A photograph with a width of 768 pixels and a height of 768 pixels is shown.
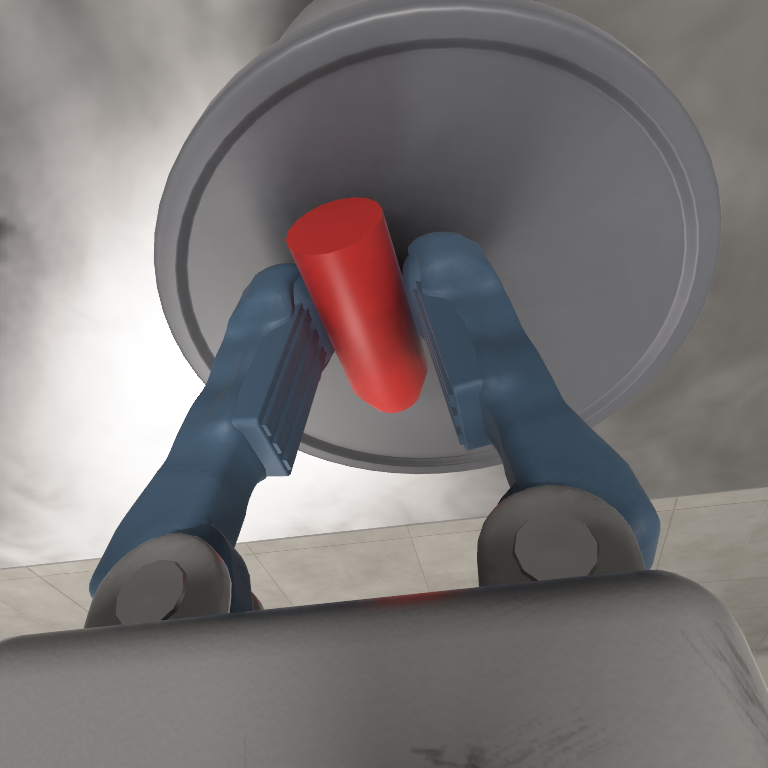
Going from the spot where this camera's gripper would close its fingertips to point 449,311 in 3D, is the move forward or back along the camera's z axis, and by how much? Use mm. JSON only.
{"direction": "back", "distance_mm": 23}

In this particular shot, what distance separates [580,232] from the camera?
0.400 feet

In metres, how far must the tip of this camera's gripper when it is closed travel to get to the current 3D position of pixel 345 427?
0.057

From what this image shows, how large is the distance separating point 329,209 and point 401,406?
0.044 metres

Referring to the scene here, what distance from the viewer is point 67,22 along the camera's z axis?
171 mm

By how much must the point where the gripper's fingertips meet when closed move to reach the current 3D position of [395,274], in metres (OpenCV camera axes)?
(0.005, -0.001, -0.016)

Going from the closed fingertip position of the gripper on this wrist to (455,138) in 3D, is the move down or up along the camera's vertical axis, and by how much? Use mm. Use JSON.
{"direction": "up", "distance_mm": 27}

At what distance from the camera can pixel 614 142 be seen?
4.26 inches

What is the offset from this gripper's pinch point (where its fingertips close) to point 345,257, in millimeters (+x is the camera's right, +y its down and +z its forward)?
(-3, -2, -25)

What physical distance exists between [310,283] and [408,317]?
21mm

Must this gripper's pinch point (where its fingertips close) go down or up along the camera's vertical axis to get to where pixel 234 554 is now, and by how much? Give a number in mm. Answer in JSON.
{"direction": "down", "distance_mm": 44}

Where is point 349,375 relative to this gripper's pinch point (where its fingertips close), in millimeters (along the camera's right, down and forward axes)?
(-4, 17, -1)

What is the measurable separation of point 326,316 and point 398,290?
0.014 metres

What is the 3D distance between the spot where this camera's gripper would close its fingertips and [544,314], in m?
0.045

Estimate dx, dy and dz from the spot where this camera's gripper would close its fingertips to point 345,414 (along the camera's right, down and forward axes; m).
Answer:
(-0.008, 0.028, 0.042)

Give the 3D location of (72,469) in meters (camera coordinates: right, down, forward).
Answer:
(-0.181, 0.050, 0.331)

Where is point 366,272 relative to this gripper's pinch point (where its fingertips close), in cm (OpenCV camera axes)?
(0.0, 0.0, -2.2)

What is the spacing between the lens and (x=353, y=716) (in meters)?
0.043

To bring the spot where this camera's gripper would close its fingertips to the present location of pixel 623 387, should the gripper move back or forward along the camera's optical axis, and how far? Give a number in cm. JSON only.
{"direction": "forward", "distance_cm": 3.3}

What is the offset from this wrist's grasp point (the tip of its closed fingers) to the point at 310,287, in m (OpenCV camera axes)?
(-0.010, 0.001, -0.017)
